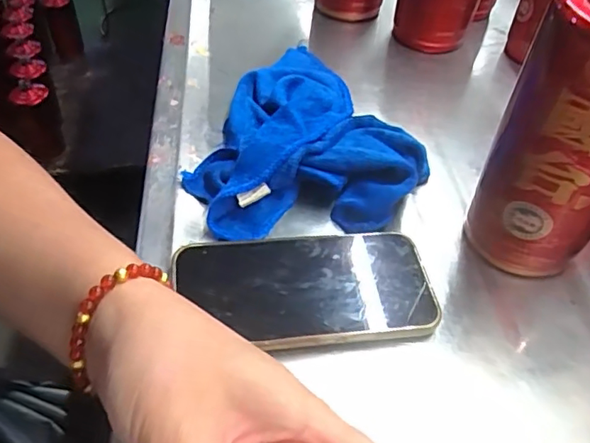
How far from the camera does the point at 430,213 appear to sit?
0.414 meters

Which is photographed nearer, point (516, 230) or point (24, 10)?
point (516, 230)

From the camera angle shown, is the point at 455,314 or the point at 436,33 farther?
the point at 436,33

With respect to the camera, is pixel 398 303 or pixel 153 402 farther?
pixel 398 303

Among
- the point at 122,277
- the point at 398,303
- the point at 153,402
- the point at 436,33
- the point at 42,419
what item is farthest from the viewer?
the point at 436,33

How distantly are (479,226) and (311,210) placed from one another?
11.6cm

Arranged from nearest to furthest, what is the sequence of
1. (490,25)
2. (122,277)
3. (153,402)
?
1. (153,402)
2. (122,277)
3. (490,25)

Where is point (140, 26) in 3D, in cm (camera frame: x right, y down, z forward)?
(-49.2, -61.8, 171.7)

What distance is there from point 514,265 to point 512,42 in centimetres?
31.0

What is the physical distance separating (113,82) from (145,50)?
0.228 metres

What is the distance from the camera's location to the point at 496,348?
1.082ft

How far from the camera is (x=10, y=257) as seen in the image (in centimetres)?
25.5

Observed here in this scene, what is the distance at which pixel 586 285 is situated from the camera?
0.362 meters

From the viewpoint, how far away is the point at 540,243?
13.25 inches

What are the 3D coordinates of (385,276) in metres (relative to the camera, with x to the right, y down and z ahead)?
(0.057, 0.035, 0.345)

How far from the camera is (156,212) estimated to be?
1.247 feet

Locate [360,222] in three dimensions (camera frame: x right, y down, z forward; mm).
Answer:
(45, 1, 378)

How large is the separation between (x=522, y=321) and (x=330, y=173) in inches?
6.20

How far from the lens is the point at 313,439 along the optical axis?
0.641 ft

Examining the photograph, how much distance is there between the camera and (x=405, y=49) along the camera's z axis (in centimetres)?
56.6

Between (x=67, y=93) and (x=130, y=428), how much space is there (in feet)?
4.392

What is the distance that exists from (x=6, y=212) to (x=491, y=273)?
29.9cm

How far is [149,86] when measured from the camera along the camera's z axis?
151.8 cm
